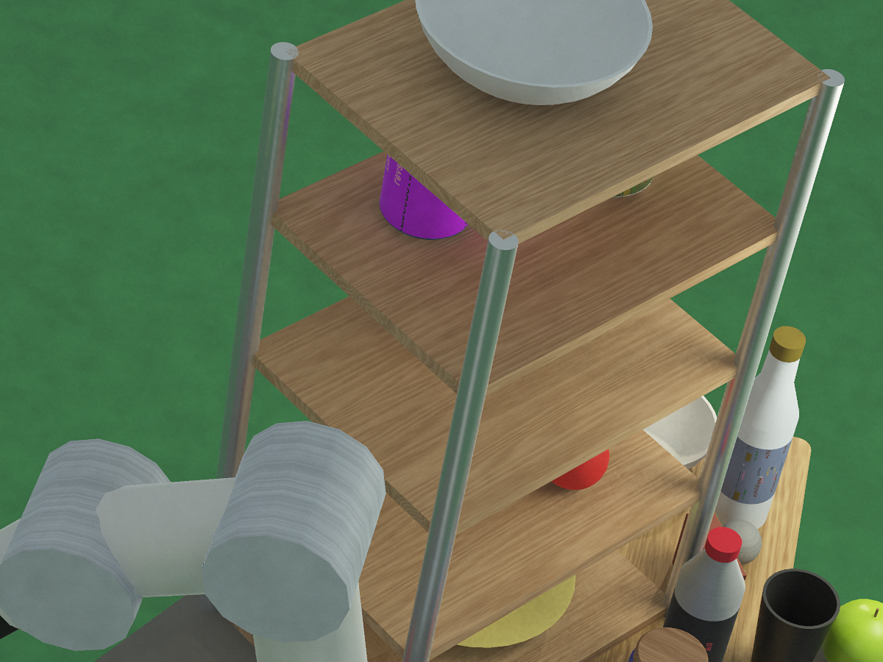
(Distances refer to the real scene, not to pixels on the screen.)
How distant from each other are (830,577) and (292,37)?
4.077ft

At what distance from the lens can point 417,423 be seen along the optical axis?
2.381m

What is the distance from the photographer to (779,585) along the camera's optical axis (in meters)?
2.633

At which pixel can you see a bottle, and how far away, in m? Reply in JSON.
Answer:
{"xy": [709, 593], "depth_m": 2.545}

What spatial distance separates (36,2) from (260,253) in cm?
219.9

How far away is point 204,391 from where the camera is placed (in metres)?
3.892

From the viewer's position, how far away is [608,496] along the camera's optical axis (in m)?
2.569

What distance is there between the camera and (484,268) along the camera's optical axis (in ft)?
6.880

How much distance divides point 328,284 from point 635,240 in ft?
5.780

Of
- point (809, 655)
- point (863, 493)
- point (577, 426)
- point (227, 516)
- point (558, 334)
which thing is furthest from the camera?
point (863, 493)

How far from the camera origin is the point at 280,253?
410.8 centimetres

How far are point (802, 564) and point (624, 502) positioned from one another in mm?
1299

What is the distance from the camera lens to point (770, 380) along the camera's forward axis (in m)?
2.678

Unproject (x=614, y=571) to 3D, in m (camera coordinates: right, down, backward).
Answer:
(0.161, 0.223, -2.719)

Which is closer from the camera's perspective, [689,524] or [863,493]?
[689,524]

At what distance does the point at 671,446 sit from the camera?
9.378 feet

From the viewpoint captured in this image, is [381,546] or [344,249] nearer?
[344,249]

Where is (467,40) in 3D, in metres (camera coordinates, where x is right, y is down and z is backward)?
(0.020, -0.222, -2.234)
